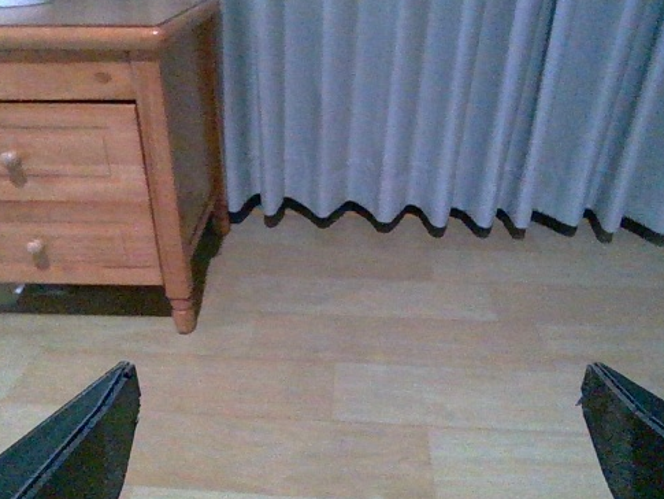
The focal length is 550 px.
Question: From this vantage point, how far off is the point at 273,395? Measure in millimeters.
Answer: 834 millimeters

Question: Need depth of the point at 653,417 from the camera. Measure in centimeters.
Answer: 8 centimeters

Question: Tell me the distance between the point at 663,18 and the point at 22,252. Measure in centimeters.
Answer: 117 centimeters

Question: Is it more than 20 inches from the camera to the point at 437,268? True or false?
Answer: True

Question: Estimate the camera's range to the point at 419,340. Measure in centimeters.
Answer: 95 centimeters

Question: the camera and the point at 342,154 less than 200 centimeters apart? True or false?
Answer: True

